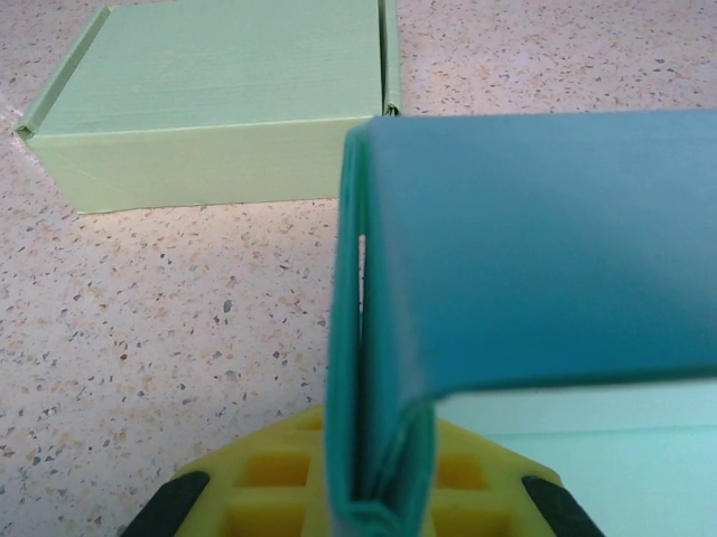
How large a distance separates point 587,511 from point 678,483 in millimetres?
27

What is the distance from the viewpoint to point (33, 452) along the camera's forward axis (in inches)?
5.62

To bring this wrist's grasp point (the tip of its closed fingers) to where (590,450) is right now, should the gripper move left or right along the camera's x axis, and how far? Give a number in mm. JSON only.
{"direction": "right", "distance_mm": 67}

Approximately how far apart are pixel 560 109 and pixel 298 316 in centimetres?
16.7

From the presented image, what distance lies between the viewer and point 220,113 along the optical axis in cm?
17.1

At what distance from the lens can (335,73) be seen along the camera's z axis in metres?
0.18

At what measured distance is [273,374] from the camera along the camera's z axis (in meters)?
0.15

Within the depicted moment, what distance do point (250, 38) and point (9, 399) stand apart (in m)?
0.17

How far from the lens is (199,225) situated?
0.630 ft

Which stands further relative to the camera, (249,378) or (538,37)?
(538,37)

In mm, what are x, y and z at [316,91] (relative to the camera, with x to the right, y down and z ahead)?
(-17, -71, 174)

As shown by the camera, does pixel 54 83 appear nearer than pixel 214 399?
No

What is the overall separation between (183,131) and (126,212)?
5.8 centimetres

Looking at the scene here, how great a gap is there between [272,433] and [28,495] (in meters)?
0.12

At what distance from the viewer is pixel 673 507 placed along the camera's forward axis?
0.386 feet

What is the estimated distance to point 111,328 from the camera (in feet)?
0.55

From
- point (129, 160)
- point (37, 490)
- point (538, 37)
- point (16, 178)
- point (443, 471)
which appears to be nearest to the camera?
point (443, 471)

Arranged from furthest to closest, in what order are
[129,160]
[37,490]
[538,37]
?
[538,37]
[129,160]
[37,490]

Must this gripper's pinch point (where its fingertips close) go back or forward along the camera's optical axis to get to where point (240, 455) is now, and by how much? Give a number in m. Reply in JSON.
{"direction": "back", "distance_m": 0.026}

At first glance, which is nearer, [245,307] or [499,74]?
[245,307]

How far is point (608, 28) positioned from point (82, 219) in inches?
11.98

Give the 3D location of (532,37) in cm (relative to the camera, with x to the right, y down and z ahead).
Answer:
(10.3, -13.6, 25.4)

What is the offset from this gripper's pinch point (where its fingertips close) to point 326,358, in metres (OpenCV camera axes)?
(-0.012, -0.003, 0.057)

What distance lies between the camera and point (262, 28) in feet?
0.66

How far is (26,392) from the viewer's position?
155 millimetres

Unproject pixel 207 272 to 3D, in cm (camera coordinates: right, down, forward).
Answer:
(-6.1, 0.2, 17.8)

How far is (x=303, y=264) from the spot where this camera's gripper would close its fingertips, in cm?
9.4
